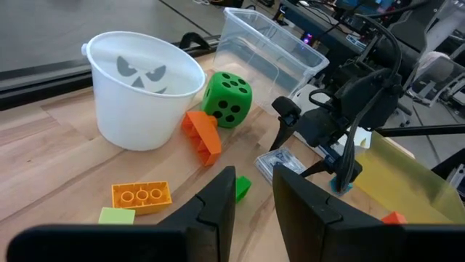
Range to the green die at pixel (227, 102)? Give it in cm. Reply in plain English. The z-distance from the camera to the green die at pixel (227, 102) is 42.8 cm.
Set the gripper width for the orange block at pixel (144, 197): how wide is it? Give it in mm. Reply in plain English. A gripper closing on the orange block at pixel (144, 197) needs an opening of about 36 mm.
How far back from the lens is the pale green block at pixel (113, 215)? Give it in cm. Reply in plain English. Seen from the camera, the pale green block at pixel (113, 215) lies at a depth of 23.6 cm.
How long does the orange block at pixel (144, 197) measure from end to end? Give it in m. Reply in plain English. The span of the orange block at pixel (144, 197) along its longest direction is 0.063 m.
